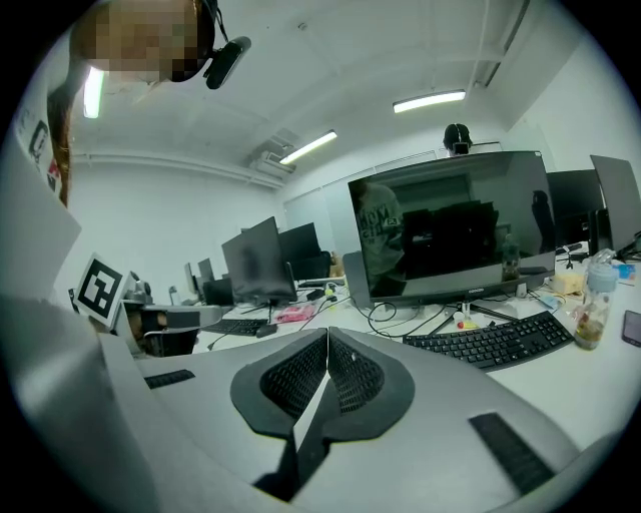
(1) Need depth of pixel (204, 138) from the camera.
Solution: ~188.6 centimetres
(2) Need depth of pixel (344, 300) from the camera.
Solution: ~75.0 centimetres
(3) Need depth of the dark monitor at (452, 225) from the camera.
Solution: ~31.0 centimetres
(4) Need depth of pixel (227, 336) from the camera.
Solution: ~55.7 centimetres
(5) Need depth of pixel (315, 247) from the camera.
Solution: ~95.9 centimetres
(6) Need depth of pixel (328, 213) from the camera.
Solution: ~317.7 centimetres
